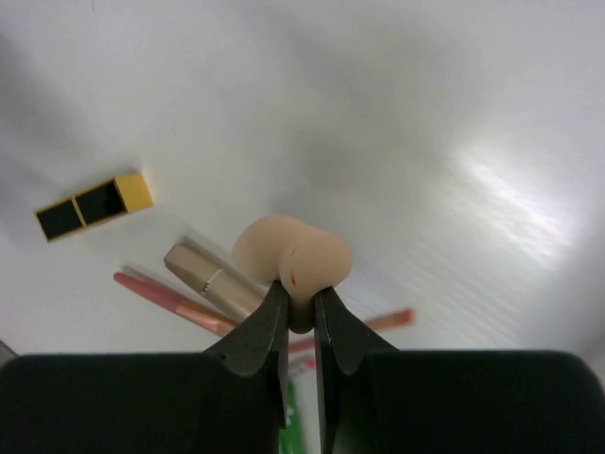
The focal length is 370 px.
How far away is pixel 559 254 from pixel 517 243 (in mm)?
20

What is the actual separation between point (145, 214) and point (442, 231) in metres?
0.184

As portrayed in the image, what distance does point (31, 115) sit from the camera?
24.7 centimetres

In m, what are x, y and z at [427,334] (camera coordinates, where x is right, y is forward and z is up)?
(0.067, 0.210, -0.058)

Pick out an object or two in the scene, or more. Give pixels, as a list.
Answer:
- beige sponge [291,258]

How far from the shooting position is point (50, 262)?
27.7cm

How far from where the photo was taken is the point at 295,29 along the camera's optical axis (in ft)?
0.615

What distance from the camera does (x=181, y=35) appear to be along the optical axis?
0.672ft

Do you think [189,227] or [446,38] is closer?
[446,38]

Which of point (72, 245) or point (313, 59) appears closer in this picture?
point (313, 59)

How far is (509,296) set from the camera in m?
0.192

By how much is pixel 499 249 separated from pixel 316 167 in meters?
0.104

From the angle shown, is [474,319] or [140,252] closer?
[474,319]

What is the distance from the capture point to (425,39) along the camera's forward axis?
0.567 ft

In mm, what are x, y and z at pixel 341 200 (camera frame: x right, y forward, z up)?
(18, 204, 17)

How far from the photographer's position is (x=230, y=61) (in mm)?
201

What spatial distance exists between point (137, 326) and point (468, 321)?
22.3 cm

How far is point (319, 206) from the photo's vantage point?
0.208m
